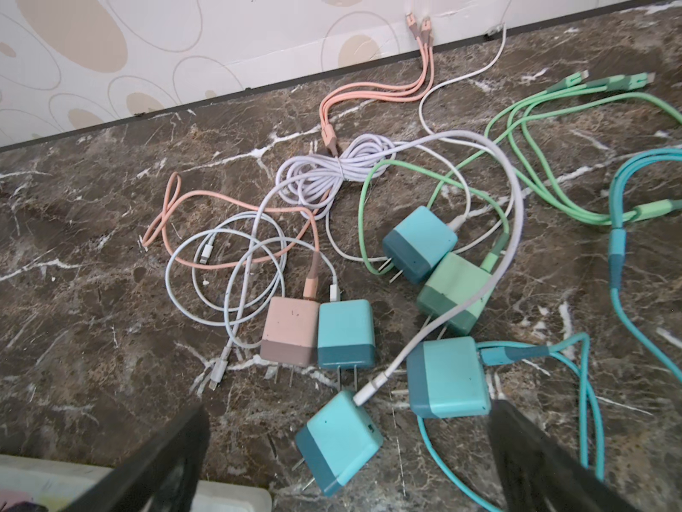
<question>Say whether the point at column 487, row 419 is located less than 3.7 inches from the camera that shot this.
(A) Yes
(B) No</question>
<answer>(B)</answer>
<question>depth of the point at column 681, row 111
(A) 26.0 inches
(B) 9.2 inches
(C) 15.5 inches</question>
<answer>(B)</answer>
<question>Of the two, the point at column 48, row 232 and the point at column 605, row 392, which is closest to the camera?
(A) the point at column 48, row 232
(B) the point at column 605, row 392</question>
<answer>(B)</answer>
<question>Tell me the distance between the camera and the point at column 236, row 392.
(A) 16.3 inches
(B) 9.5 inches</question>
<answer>(B)</answer>
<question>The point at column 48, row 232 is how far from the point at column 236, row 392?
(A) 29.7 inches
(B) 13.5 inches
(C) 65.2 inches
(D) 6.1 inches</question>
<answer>(B)</answer>
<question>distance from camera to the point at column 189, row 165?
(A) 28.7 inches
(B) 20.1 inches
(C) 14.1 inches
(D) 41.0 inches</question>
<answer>(C)</answer>
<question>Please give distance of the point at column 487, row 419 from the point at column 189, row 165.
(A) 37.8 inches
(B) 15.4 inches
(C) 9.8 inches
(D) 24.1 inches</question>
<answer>(B)</answer>
